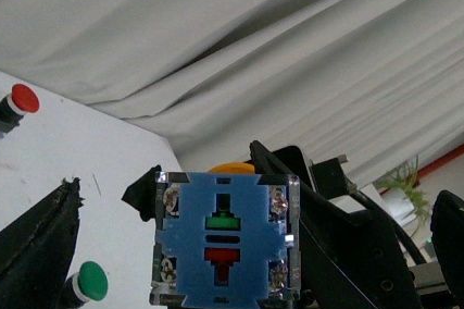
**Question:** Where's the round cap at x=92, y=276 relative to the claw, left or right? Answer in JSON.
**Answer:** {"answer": "left"}

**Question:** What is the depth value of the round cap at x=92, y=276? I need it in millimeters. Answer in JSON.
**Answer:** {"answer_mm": 429}

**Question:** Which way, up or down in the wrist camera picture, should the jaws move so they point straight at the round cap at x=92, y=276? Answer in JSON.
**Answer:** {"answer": "down"}

